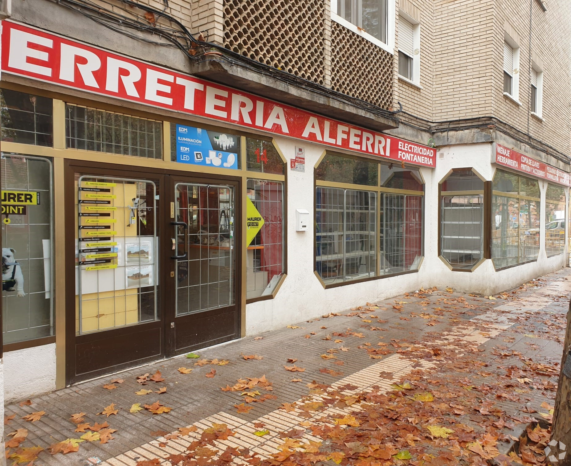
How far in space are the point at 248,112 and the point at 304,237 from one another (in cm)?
233

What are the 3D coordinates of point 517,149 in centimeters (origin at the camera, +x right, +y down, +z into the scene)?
(613, -219, 1192)

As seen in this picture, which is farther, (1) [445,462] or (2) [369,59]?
(2) [369,59]

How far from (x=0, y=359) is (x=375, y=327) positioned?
5557 millimetres

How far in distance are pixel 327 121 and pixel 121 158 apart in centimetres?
399

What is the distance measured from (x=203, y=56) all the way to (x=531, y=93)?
11995 mm

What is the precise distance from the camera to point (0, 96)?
4066 mm

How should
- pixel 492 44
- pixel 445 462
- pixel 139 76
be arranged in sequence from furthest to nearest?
1. pixel 492 44
2. pixel 139 76
3. pixel 445 462

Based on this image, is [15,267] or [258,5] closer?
[15,267]

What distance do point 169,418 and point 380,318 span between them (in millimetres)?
4877

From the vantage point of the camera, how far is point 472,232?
1107 centimetres

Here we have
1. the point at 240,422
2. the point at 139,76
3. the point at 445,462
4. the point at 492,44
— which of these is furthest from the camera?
the point at 492,44

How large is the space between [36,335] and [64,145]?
6.21ft

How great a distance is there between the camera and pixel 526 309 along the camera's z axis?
29.8ft

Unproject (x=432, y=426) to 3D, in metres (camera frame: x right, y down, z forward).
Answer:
(1.25, 1.64, 3.82)

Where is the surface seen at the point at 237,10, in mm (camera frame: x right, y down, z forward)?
(-632, -2914, 5898)

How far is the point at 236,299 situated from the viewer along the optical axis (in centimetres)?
637

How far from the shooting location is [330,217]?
27.2ft

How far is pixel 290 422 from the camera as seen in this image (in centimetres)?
394

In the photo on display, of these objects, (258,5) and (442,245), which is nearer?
(258,5)

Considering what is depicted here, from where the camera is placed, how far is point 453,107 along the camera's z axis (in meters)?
11.0

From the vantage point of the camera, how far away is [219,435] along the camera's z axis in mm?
3646

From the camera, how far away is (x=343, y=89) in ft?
26.1
